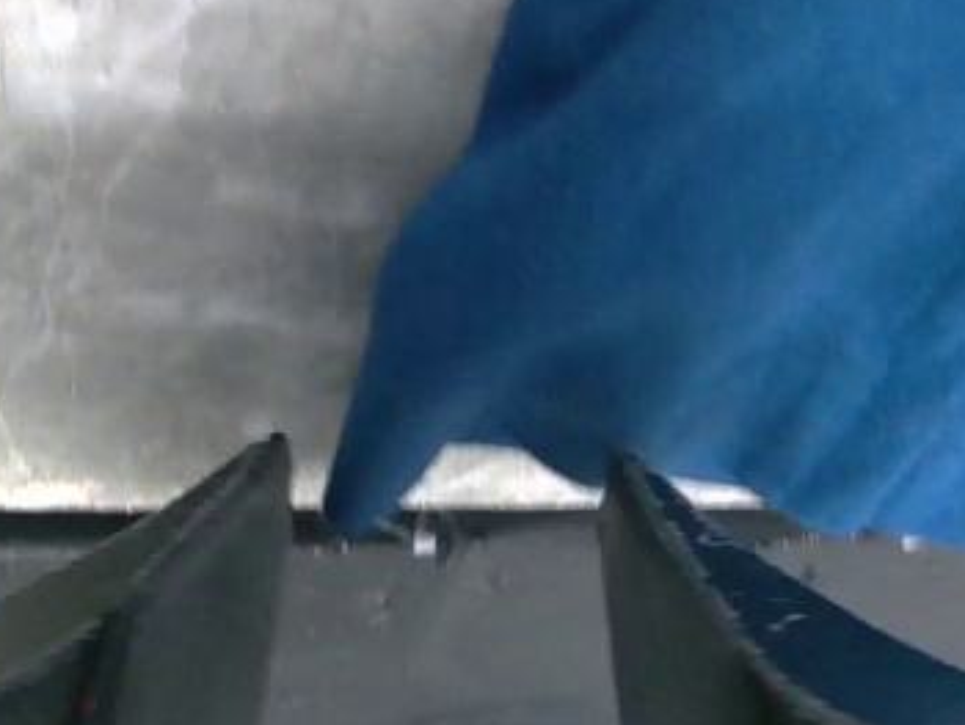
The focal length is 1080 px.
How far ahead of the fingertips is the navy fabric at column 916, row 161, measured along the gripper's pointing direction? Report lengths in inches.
1.2 in
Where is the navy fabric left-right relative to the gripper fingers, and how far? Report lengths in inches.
Right by 2.5 in
